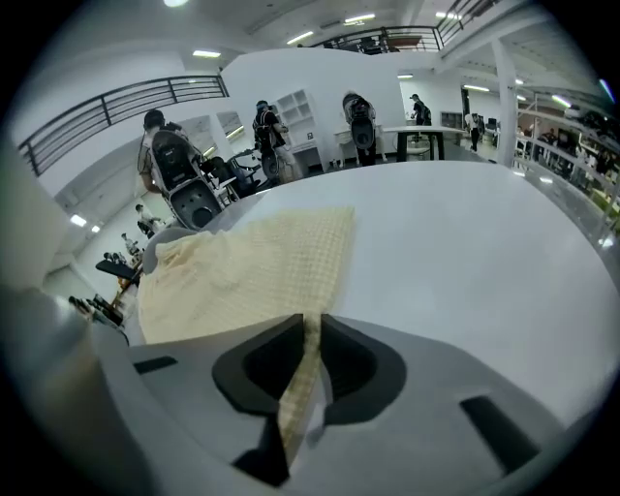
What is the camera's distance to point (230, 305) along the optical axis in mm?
155

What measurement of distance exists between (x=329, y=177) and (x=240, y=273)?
333mm

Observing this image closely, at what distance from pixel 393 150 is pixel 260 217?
11.796ft

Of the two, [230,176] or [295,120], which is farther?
[295,120]

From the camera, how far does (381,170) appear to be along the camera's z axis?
12.78 inches

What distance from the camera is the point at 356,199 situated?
257 millimetres

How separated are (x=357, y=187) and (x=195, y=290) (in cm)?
35.2

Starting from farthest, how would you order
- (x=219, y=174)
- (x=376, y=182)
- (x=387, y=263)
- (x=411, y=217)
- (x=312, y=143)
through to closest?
(x=312, y=143) > (x=219, y=174) > (x=376, y=182) > (x=411, y=217) > (x=387, y=263)

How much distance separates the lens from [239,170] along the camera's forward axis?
2687 mm

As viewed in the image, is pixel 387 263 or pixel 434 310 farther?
pixel 387 263

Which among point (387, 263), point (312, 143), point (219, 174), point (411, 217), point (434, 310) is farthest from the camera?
point (312, 143)

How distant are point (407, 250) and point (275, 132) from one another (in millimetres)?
2485

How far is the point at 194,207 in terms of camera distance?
941mm

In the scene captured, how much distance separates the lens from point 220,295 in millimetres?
167

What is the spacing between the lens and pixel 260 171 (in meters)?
3.100

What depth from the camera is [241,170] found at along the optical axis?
272.4cm

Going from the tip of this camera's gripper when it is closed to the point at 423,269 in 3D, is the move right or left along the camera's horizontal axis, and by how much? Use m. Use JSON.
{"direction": "right", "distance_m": 0.112}

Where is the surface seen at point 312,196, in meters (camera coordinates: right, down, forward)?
(0.001, -0.107, 0.331)

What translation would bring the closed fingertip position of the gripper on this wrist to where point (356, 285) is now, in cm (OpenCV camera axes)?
(4.9, -1.1, 2.7)

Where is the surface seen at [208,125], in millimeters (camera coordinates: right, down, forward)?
(-2569, -2897, 2592)

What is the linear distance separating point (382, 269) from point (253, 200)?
455 mm

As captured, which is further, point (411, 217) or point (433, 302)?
point (411, 217)

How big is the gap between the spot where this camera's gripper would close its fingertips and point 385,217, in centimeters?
16.7

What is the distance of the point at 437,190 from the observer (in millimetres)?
203

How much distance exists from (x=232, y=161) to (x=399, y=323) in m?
3.555

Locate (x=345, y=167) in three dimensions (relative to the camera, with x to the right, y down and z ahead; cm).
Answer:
(73.1, -165.2, 298.1)
